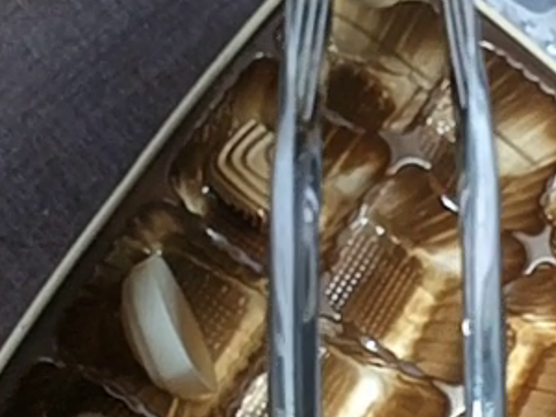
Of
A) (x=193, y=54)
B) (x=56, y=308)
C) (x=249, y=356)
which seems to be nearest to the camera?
(x=56, y=308)

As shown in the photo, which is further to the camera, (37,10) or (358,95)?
(37,10)

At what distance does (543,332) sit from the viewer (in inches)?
6.78

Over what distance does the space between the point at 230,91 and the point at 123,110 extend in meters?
0.059

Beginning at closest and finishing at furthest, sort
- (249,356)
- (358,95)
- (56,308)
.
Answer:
1. (56,308)
2. (358,95)
3. (249,356)

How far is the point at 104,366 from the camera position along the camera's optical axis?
0.458 ft

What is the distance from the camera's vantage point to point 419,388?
6.10 inches

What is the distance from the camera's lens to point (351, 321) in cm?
17.9

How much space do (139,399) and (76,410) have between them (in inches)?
0.88

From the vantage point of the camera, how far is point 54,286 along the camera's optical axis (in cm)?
12.6

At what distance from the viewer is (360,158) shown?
0.152 m

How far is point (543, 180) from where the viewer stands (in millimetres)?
164

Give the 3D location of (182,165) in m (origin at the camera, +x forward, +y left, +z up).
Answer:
(0.142, 0.022, 0.010)

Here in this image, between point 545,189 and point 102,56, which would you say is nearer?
point 545,189

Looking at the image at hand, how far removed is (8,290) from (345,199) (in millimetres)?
104

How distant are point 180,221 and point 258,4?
9.1 centimetres

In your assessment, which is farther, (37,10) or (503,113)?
(37,10)

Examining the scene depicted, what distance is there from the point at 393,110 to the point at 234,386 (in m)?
0.085

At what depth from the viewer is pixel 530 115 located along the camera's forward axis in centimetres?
16.4

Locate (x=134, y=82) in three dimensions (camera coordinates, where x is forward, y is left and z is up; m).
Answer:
(0.191, 0.046, 0.039)

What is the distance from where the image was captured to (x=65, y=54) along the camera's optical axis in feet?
0.619

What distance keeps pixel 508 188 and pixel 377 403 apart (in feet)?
0.239

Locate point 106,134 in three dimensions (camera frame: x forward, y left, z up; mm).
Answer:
(188, 53, 22)
